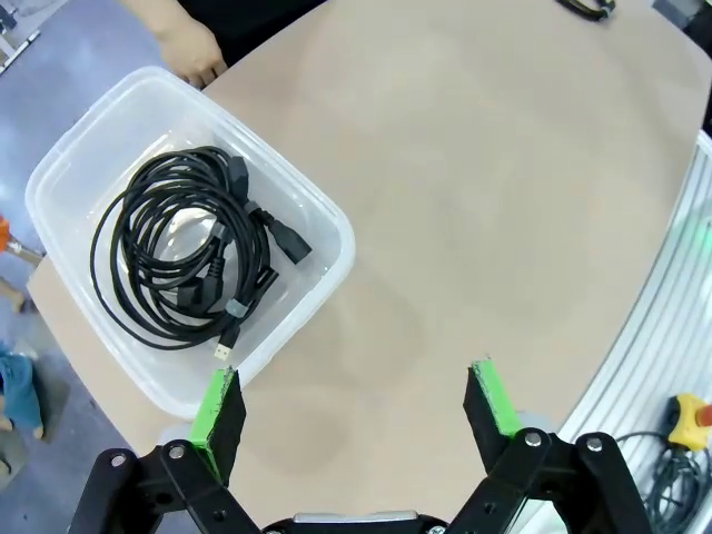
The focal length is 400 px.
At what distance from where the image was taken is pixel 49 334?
50.92 inches

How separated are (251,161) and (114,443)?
53.08 inches

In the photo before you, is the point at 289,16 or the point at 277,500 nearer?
the point at 277,500

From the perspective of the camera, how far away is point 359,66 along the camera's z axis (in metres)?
0.490

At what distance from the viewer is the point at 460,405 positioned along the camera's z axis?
1.242 feet

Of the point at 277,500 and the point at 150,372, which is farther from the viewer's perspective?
the point at 277,500

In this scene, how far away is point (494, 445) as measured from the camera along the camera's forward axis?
10.5 centimetres

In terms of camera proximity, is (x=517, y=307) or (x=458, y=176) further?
(x=458, y=176)

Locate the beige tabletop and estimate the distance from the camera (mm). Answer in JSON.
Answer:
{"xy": [478, 167], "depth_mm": 448}

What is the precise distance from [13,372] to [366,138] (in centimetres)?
159.7

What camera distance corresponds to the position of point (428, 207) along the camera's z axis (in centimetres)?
43.4

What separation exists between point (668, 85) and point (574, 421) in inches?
23.32

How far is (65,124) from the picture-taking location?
61.68 inches

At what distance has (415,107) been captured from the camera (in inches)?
18.53

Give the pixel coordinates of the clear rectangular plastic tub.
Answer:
(334, 239)

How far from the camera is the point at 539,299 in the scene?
0.406m

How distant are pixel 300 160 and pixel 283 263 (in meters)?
0.126

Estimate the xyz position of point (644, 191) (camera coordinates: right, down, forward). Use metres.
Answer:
(0.392, -0.111, 0.441)

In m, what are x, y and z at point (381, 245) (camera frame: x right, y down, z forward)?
(0.027, -0.030, 0.423)
